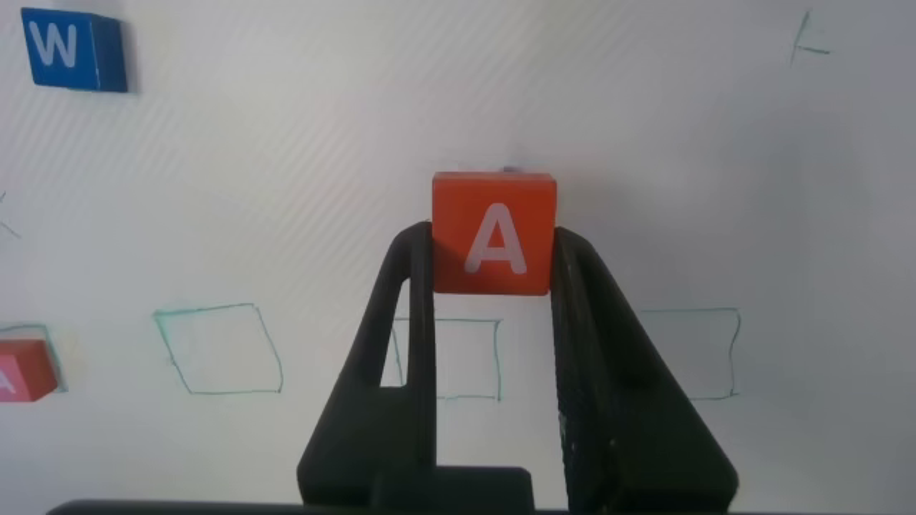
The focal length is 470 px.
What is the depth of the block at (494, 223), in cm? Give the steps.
Physical size ≈ 3.0 cm
Edge pixels: (494, 172), (494, 293)
Apparent size = 293 − 172 = 121 px
Distance = focal length × physical size ÷ apparent size = 470 × 3.0 ÷ 121 = 11.7 cm
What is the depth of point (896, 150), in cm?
18.3
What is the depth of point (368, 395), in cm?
7.8
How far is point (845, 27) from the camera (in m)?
0.172
